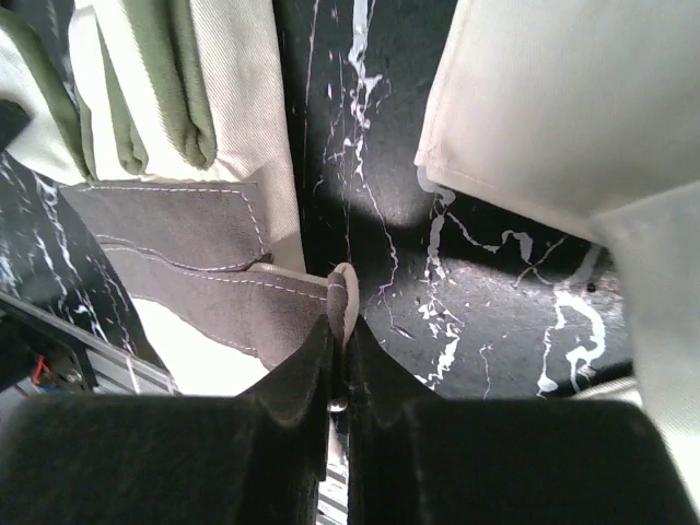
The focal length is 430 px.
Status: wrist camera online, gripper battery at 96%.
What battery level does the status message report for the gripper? The gripper battery is reported at 96%.
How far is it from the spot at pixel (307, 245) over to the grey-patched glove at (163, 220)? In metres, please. 0.062m.
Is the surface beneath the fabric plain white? No, it's black with white veins.
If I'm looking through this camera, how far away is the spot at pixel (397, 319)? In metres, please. 0.190m.
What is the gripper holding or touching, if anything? The gripper is pinching a piece of grey and cream fabric with pale stitching.
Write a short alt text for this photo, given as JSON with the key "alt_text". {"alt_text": "A black gripper pinching grey and cream stitched fabric above a black surface with white marble-like veins"}
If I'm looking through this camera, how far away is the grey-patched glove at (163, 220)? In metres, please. 0.178m.
